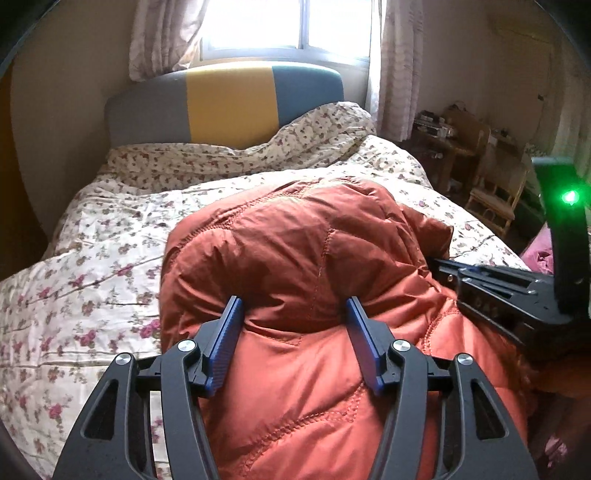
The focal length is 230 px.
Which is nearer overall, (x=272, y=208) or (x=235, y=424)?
(x=235, y=424)

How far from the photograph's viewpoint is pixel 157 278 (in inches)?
10.70

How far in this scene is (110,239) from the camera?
32.4cm

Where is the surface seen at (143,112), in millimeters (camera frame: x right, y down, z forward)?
(-618, -540, 651)

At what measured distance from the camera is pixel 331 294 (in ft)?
0.400

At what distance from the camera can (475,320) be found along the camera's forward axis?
0.340 feet

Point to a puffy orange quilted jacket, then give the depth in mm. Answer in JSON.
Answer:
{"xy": [314, 251], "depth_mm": 124}

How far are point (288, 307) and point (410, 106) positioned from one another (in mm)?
1541

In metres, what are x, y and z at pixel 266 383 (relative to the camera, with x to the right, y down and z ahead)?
(-0.013, 0.060, 0.085)

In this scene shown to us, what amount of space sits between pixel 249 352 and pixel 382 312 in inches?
3.04

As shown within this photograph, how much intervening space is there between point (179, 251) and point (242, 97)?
91.4cm

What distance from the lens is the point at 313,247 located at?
0.408ft

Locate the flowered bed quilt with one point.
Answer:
(92, 259)

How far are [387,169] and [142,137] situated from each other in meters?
1.014

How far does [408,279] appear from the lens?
129mm

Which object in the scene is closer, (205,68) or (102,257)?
(102,257)

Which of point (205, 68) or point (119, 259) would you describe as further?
point (205, 68)

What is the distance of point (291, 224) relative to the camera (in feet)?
0.420

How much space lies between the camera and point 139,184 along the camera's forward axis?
72.2 cm
